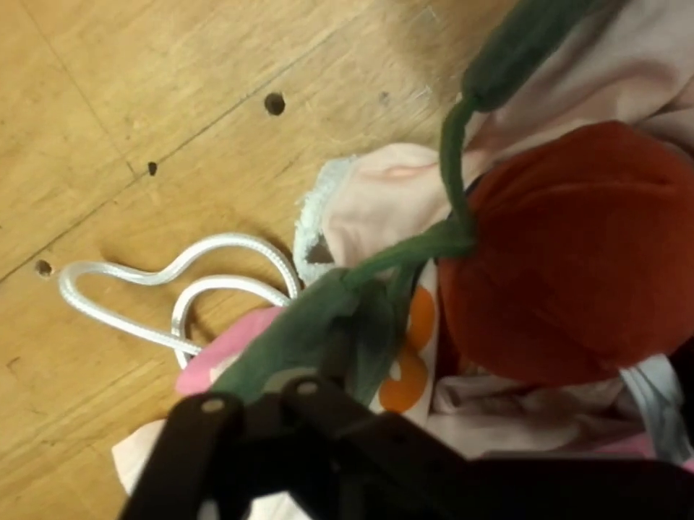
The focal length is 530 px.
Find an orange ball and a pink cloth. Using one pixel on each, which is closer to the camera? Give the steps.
Orange ball: at (583, 291), depth ≈ 12.5 cm
Pink cloth: at (207, 365), depth ≈ 24.2 cm
Depths: 12.5 < 24.2
Closer to the camera: orange ball
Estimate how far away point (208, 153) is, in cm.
24.3
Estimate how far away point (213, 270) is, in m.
0.259
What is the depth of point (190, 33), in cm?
23.0
